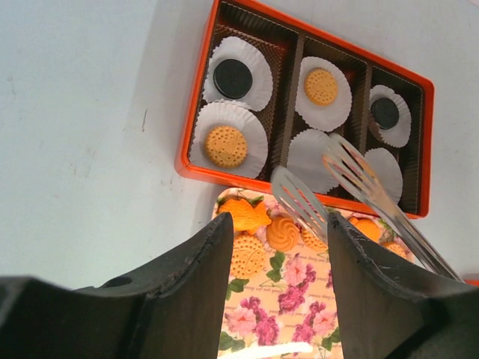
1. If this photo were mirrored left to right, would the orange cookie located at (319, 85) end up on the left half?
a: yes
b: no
a
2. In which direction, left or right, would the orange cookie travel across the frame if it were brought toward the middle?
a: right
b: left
b
